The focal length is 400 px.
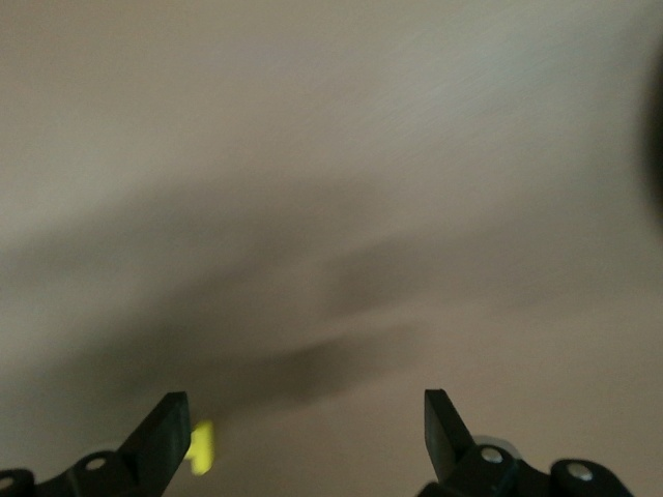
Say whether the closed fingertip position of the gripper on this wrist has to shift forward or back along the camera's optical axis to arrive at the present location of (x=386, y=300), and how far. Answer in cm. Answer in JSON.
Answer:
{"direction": "forward", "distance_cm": 6.8}

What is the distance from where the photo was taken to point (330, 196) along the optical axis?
0.720 ft

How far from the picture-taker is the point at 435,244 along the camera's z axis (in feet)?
0.736

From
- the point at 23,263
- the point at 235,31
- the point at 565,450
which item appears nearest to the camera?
the point at 235,31

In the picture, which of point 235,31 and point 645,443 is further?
point 645,443

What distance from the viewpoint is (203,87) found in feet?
0.684

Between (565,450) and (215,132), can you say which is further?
(565,450)

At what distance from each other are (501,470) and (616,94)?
0.203m

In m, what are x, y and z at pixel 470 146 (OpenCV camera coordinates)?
(0.073, -0.055, 0.213)

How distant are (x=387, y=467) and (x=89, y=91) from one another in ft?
0.922

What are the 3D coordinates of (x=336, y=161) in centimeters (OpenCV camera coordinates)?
(0.1, -4.8, 21.5)

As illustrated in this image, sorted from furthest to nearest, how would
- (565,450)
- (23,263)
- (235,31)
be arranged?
(565,450) → (23,263) → (235,31)

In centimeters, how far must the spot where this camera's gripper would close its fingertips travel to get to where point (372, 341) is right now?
8.1

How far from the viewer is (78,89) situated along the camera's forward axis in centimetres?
21.0

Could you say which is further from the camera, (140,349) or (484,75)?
(140,349)

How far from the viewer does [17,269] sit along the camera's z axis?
0.231 m

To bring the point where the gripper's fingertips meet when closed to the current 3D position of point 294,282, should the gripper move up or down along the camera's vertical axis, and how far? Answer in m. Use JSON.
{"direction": "up", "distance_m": 0.041}

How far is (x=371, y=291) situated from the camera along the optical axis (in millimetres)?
230

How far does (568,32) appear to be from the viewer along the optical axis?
0.659 ft

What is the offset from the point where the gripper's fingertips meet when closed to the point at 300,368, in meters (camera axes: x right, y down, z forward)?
(-0.009, 0.011, 0.078)

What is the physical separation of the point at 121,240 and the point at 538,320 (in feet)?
0.802

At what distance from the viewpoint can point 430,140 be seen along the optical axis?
0.213 m

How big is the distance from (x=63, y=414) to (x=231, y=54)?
241 millimetres

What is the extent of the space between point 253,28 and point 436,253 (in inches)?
6.02

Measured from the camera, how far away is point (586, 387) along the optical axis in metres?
0.241

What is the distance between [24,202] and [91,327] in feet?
0.263

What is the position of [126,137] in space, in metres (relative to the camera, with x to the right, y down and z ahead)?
(-0.111, -0.061, 0.215)
